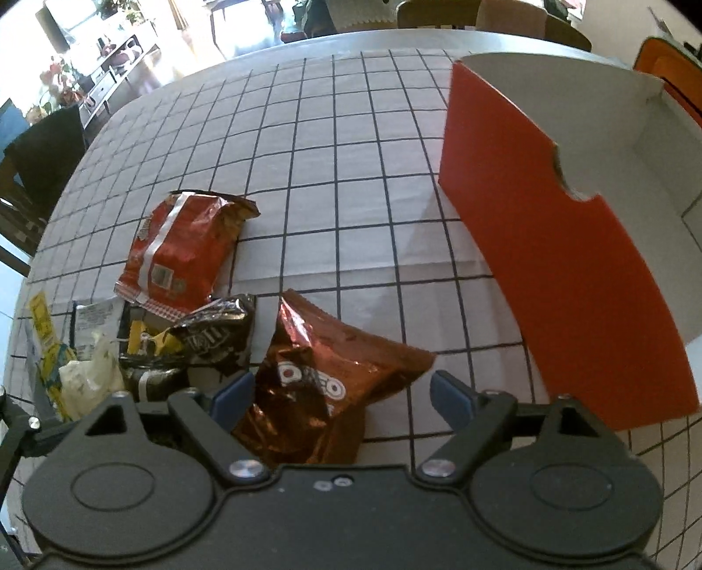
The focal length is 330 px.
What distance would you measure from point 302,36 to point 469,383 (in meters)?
2.55

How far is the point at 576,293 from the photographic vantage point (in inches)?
4.83

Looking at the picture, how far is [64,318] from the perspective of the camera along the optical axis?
9.33 inches

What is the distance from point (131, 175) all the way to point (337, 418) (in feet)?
1.20

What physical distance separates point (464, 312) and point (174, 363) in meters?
0.18

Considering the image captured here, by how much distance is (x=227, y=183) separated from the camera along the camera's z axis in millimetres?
270

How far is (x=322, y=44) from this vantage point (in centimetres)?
38.0

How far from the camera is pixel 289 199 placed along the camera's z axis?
9.86 inches

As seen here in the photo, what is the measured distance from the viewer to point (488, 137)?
5.87 inches

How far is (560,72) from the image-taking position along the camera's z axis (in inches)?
6.18

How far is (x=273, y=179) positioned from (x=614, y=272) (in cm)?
25.3

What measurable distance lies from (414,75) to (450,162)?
0.668 feet

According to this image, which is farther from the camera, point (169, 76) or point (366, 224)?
point (169, 76)

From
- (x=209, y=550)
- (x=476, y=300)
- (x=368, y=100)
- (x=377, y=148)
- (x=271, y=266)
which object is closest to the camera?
(x=209, y=550)

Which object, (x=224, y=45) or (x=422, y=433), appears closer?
(x=422, y=433)

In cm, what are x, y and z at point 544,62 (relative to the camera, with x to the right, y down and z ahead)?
(14.0, -16.5, 15.0)

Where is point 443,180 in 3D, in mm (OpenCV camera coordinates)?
(75, -90, 229)

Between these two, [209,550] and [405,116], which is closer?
[209,550]

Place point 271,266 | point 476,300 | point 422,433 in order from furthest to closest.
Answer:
point 271,266, point 476,300, point 422,433

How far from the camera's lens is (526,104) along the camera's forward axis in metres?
0.18

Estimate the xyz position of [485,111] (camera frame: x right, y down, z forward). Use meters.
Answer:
(0.074, -0.099, 0.140)

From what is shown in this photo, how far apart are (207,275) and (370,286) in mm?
109

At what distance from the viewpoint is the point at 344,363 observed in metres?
0.13
